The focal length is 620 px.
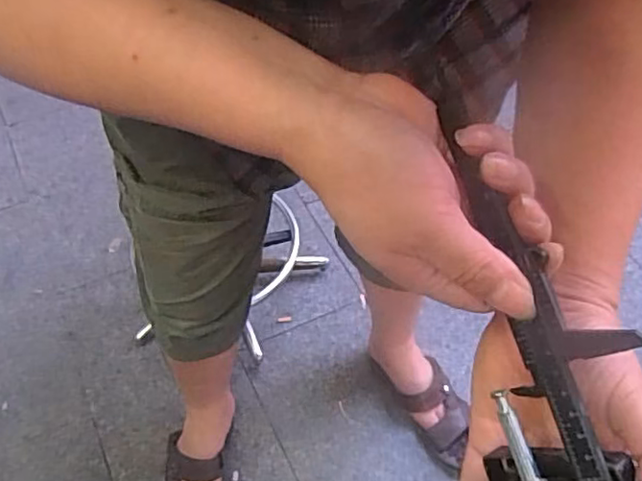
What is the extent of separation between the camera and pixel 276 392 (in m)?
1.266

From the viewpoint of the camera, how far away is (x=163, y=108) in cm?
31.2

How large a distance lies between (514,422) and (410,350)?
35.11 inches

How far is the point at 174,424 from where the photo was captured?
1.175 metres

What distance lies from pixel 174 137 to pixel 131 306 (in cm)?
91.2

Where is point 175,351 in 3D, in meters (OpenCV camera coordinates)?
(-0.212, 0.162, 0.881)

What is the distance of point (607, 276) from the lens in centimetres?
35.0

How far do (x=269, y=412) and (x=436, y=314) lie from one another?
1.388 ft

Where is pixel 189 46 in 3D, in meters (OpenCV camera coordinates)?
(-0.064, -0.093, 0.299)

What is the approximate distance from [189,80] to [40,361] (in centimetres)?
121.0

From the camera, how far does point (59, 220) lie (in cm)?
157.1

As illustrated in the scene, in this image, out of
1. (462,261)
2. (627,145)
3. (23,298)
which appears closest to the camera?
(462,261)

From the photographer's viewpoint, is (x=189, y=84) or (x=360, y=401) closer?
(x=189, y=84)

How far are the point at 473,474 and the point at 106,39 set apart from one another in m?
0.308

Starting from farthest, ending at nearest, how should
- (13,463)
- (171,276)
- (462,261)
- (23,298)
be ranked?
(23,298), (13,463), (171,276), (462,261)

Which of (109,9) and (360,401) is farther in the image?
(360,401)

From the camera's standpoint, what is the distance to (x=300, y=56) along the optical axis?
1.003ft

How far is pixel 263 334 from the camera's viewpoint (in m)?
1.346

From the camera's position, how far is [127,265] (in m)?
1.448

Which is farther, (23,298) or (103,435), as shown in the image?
(23,298)

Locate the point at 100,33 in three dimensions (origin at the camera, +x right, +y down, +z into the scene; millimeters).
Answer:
(-110, -103, 305)

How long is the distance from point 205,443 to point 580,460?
0.900 metres

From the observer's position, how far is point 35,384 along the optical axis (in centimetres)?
128.3
